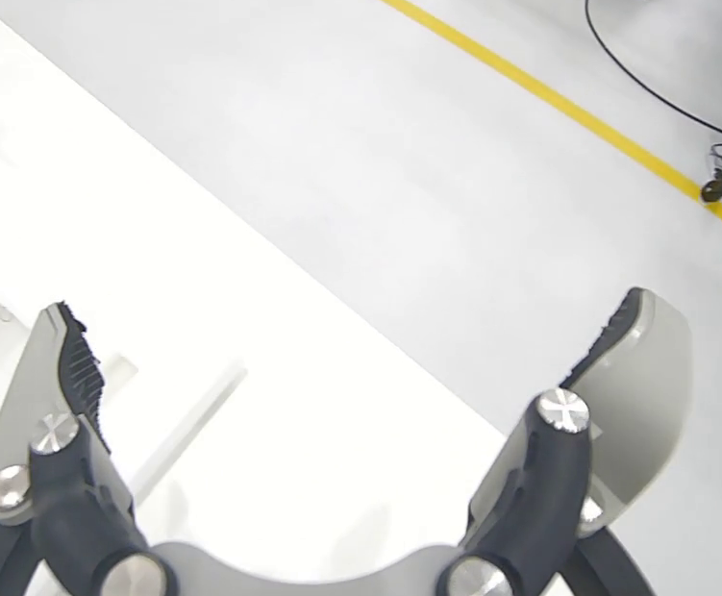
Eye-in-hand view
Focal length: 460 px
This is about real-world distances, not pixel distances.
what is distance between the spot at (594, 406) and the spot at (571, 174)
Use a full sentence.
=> The distance of the spot at (594, 406) from the spot at (571, 174) is about 5.1 feet.
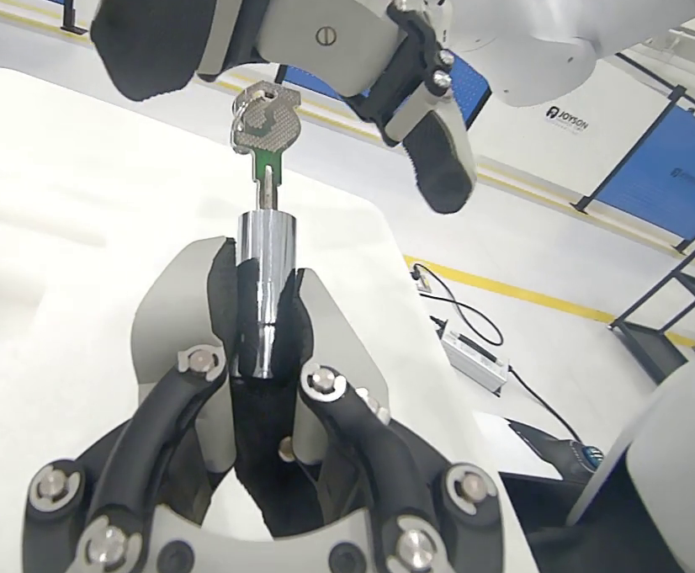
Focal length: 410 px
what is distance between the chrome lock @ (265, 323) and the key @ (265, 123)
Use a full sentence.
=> The distance of the chrome lock @ (265, 323) from the key @ (265, 123) is about 0.2 feet.
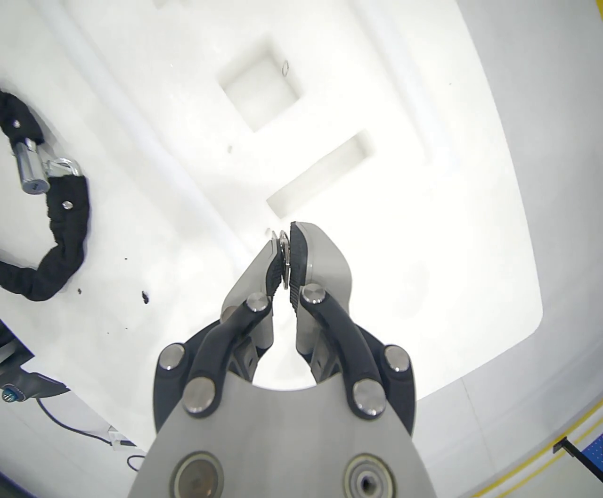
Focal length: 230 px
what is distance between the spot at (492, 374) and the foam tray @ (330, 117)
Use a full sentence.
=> The distance of the spot at (492, 374) from the foam tray @ (330, 117) is about 5.4 feet.
